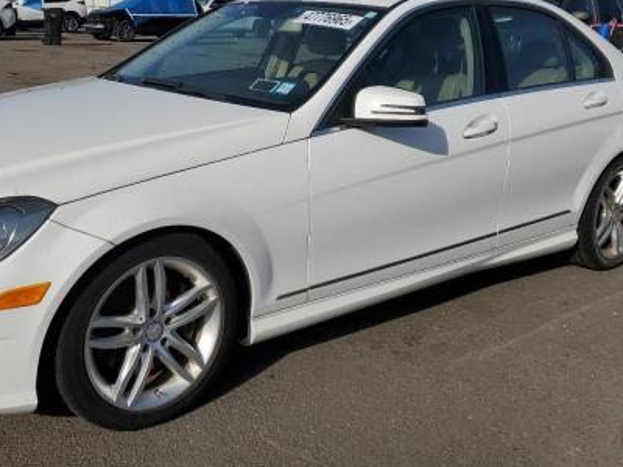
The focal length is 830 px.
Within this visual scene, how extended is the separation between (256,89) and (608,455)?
2.04m

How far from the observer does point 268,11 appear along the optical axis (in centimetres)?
435

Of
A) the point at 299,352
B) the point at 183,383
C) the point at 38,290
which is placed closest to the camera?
the point at 38,290

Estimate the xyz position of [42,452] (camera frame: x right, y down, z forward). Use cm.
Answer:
(-97, 79, 296)

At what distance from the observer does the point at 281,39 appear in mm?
4056

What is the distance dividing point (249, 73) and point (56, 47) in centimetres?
2216

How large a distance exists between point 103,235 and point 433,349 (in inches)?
72.4

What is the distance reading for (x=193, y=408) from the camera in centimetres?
333

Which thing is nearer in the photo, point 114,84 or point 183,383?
point 183,383

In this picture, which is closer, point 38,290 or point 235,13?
point 38,290

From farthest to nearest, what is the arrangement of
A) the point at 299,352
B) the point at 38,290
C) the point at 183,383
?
the point at 299,352 → the point at 183,383 → the point at 38,290

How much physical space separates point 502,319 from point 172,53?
7.32 ft

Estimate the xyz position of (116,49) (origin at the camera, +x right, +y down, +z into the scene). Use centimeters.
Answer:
(-602, -569, 2491)

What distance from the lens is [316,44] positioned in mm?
3899

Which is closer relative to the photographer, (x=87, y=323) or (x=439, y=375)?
(x=87, y=323)

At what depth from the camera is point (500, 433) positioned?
10.9ft

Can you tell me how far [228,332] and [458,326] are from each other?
1.46 m

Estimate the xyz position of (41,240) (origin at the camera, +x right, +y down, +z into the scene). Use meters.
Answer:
(-0.90, 0.03, 2.70)

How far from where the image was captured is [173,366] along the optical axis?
10.4 ft

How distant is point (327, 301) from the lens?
3615mm

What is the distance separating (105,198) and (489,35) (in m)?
2.42

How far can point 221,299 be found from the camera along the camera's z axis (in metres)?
3.22

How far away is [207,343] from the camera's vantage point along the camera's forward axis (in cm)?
327
